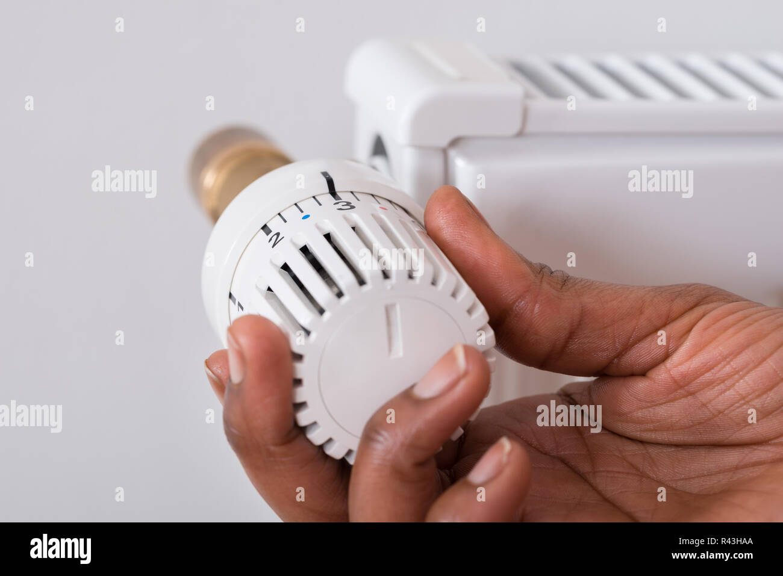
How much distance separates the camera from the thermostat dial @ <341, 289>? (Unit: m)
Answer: Close to 0.263 m.
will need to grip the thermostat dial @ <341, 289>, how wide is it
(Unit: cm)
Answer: My estimate is 4.9 cm.
